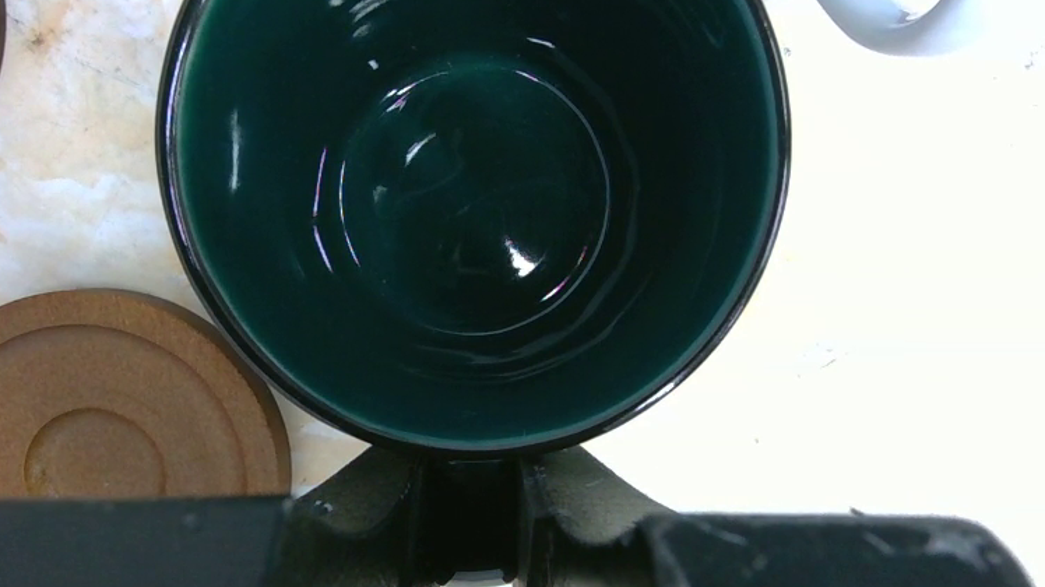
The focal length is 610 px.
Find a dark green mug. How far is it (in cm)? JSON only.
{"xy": [474, 160], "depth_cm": 14.1}
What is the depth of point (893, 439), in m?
0.187
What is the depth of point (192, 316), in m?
0.174
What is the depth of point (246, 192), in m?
0.104
